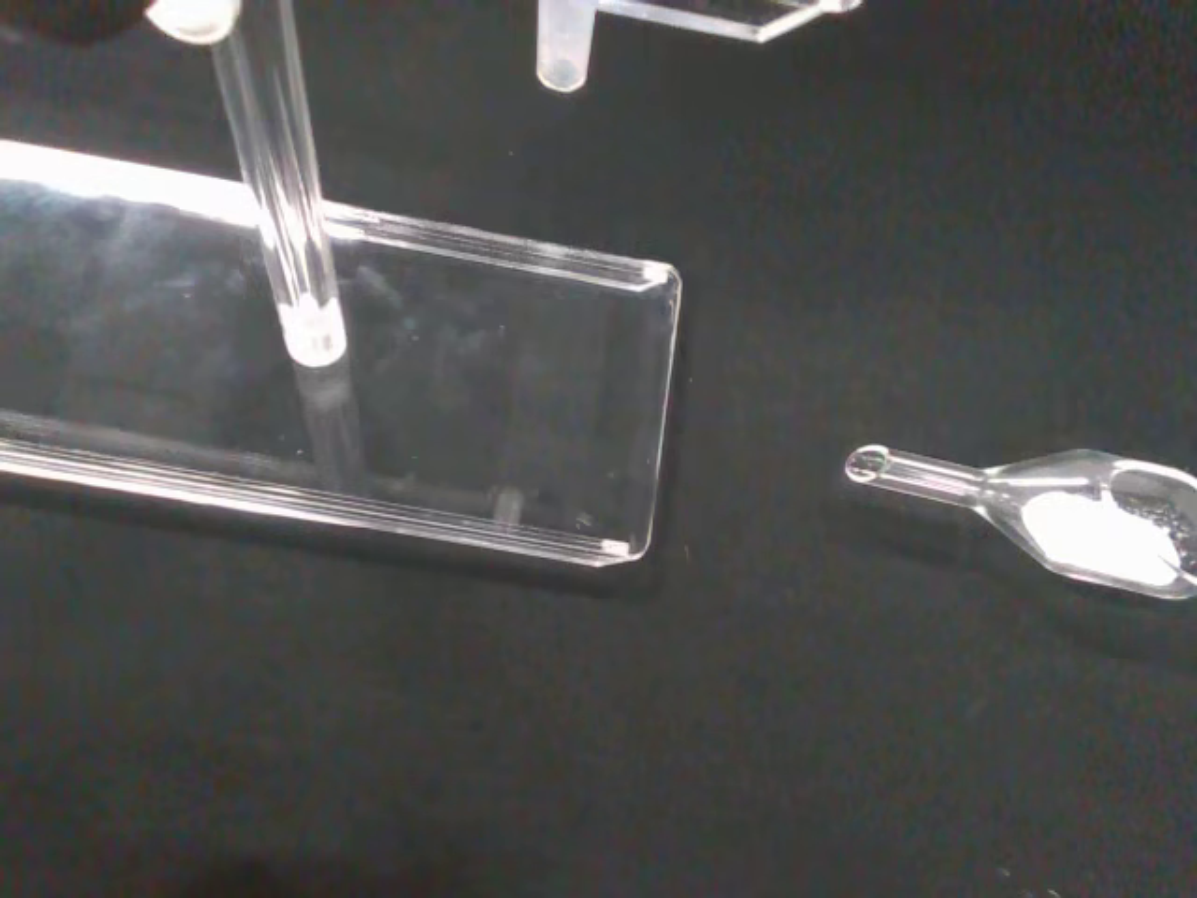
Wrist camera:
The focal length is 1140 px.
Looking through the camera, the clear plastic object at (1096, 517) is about 31.5 centimeters away.
